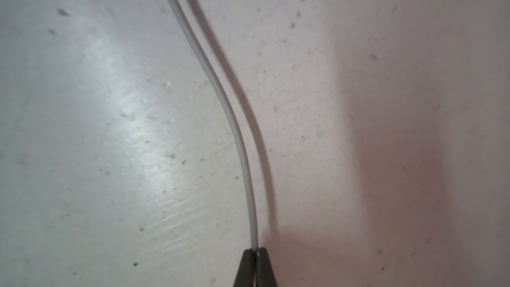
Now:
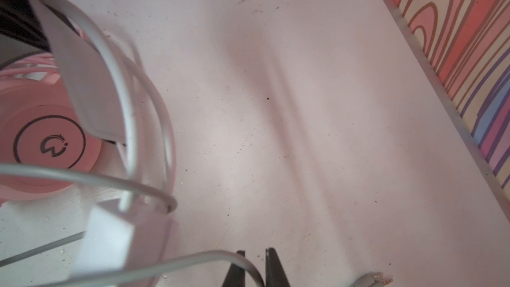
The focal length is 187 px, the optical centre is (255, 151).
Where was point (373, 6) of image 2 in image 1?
out of view
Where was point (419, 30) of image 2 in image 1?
out of view
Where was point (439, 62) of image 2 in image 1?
out of view
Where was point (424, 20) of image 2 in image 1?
out of view
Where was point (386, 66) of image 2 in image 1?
out of view
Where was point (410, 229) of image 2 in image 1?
out of view
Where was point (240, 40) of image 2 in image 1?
out of view
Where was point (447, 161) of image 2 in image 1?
out of view
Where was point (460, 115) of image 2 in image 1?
out of view
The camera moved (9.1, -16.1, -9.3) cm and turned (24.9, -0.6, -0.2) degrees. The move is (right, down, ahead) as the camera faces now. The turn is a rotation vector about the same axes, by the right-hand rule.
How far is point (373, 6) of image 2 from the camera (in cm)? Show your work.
Same point in image 1: out of view, so can't triangulate
Depth ≈ 28.8 cm
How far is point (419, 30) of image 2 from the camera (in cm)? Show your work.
Same point in image 1: out of view, so can't triangulate
Depth ≈ 29.2 cm
